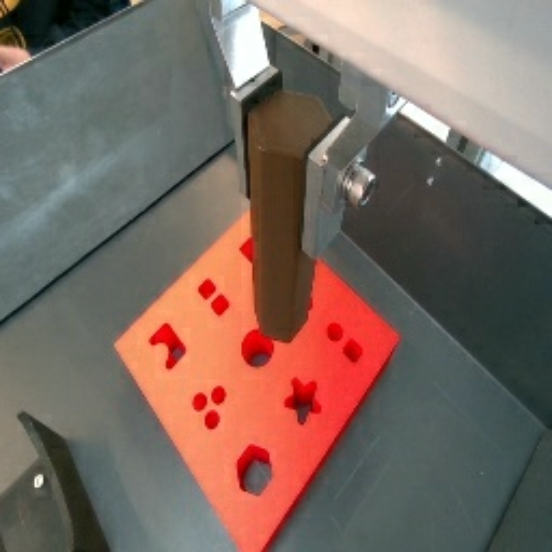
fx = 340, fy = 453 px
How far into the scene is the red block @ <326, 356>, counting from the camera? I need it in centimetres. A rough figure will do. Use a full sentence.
Along the camera's viewing axis, the red block @ <326, 356> is 36 centimeters out.

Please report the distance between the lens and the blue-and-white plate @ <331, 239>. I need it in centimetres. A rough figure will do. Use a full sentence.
I can't answer that: there isn't a blue-and-white plate in the photo.

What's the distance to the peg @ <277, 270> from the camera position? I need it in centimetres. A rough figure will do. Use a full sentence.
The camera is separated from the peg @ <277, 270> by 15 centimeters.

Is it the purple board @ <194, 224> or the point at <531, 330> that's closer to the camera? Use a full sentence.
I don't see a purple board.

